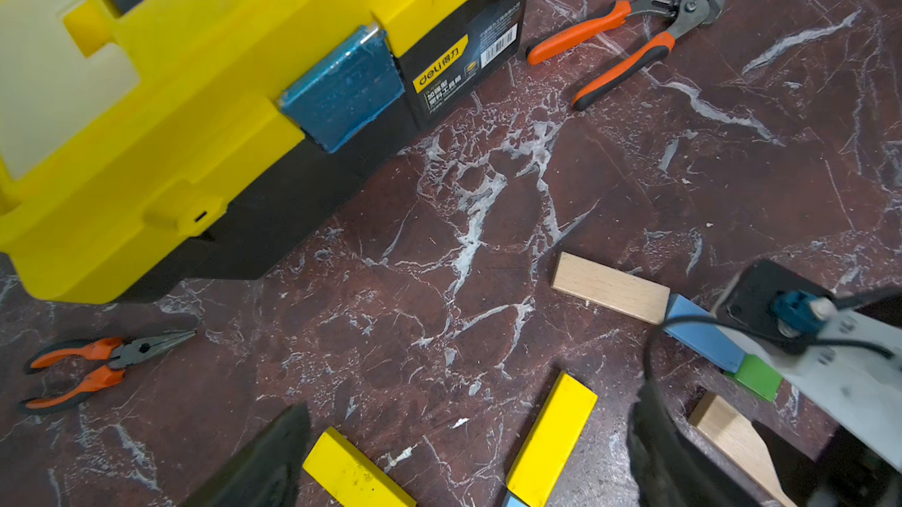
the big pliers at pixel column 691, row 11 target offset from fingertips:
Right 21.6 cm / up 10.6 cm / forward 31.7 cm.
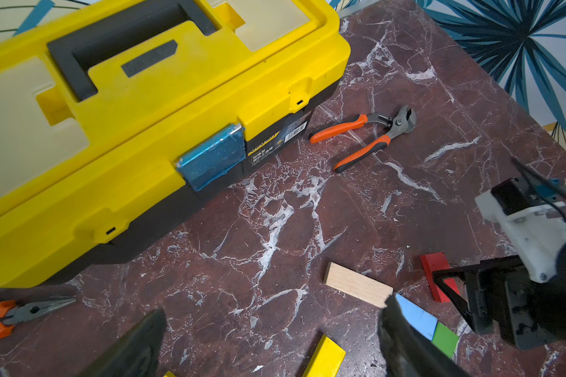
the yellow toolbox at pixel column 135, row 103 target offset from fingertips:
Left 10.3 cm / up 7.0 cm / forward 11.6 cm.
